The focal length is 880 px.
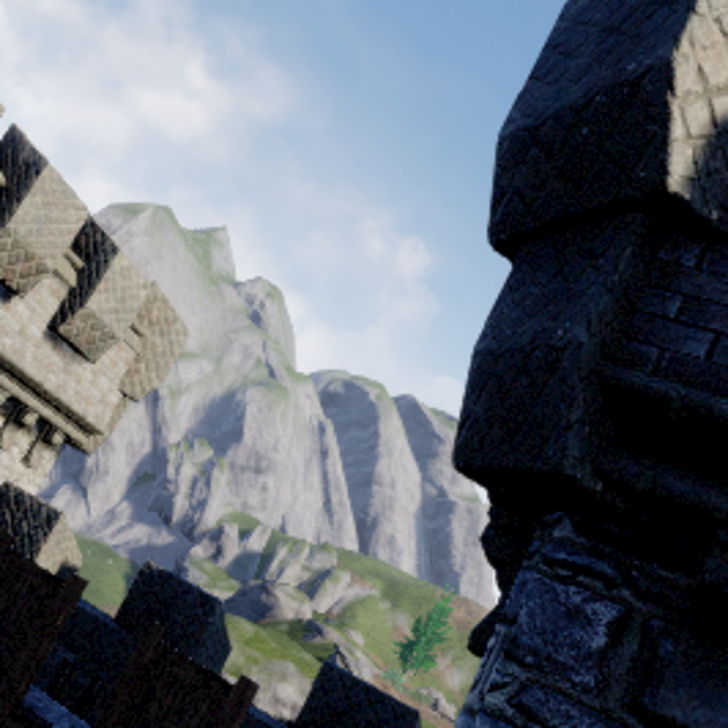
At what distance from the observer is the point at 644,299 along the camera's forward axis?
4.53 meters

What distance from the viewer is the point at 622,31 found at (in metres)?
4.99

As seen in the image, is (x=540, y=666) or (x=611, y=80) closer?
(x=540, y=666)

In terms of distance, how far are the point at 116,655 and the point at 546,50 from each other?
30.4 ft

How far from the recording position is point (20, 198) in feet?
40.7

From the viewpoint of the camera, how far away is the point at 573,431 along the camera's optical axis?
14.0 feet

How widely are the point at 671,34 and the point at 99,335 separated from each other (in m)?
12.4

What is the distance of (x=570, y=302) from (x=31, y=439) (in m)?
13.5

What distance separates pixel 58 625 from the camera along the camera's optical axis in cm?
760

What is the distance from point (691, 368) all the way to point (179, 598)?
9.47m

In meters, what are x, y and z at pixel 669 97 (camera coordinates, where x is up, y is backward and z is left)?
(1.29, -4.42, -1.41)

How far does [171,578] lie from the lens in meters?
12.4

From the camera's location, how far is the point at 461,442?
16.3 feet

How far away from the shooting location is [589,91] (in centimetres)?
491

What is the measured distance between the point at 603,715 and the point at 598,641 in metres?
0.32

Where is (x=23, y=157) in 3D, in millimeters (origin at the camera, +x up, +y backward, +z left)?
(3216, -12763, 5304)

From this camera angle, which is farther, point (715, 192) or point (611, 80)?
point (611, 80)

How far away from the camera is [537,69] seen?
5674 mm

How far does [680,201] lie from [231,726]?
5.11 metres

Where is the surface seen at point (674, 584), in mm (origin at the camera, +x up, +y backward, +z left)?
(-1013, -4430, -1397)
